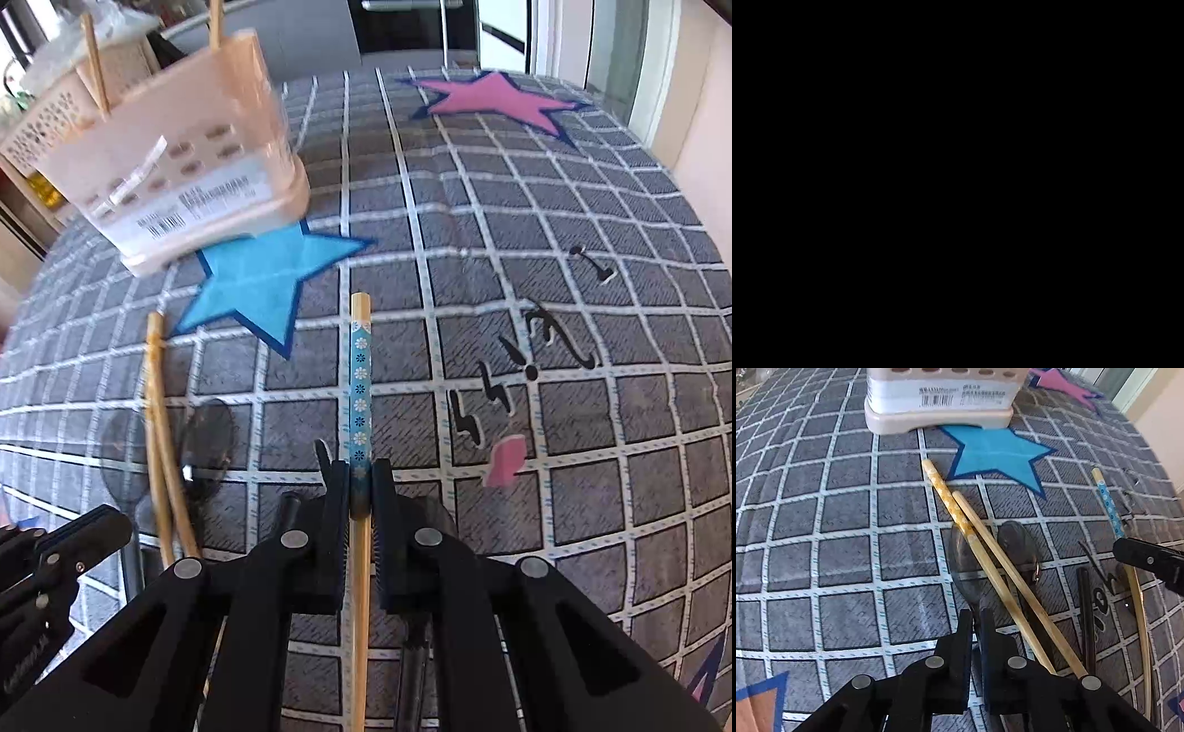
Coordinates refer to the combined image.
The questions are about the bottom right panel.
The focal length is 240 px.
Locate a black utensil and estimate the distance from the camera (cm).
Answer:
(1088, 611), 15.5 cm

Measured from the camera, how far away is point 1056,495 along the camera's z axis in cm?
20.3

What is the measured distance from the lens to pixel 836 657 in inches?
4.52

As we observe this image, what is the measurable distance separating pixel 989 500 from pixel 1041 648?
0.382 ft

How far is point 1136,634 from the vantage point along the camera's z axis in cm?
15.4

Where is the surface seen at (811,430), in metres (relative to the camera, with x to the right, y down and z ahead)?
(-0.158, -0.125, 0.189)

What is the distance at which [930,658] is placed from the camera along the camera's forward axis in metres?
0.076

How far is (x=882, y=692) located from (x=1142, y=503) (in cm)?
33.1

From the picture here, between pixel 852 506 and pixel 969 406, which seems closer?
pixel 852 506

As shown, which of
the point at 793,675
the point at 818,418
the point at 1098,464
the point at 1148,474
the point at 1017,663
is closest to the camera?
the point at 1017,663

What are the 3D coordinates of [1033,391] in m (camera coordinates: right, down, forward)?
(0.114, -0.260, 0.308)

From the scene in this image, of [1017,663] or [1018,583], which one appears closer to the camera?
[1017,663]

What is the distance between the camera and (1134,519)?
21.5 cm

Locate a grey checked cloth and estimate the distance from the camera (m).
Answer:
[821,542], 0.143 m

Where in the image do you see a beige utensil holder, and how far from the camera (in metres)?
[944,377], 0.161 metres

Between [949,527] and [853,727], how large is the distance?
138 mm

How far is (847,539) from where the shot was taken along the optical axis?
0.485ft

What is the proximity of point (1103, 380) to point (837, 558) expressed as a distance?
73.8 centimetres

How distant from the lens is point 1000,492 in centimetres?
18.9

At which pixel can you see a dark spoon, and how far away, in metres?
[1018, 546], 0.170 metres

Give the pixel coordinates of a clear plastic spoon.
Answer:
(965, 561)

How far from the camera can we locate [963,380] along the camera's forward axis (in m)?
0.168
